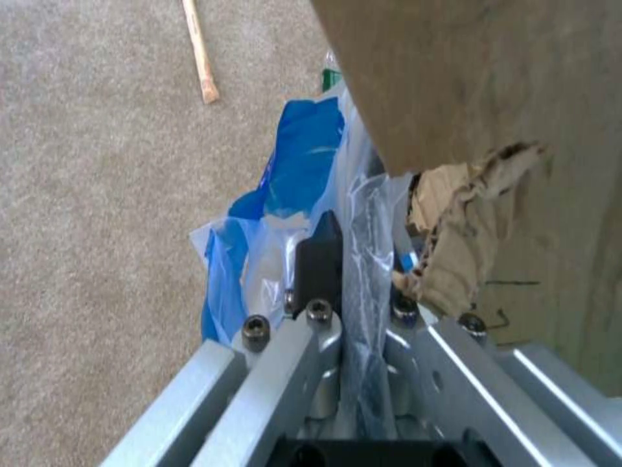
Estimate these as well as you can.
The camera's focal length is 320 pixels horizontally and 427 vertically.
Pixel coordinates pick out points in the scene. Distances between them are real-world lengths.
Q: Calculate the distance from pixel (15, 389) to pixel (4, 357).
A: 1.2 inches.
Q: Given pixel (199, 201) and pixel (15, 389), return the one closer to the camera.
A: Pixel (15, 389).
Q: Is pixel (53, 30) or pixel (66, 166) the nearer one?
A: Pixel (66, 166).
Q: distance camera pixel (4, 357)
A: 12.7 inches.
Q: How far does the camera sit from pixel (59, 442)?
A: 12.2 inches.
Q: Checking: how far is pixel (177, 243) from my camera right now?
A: 16.1 inches.
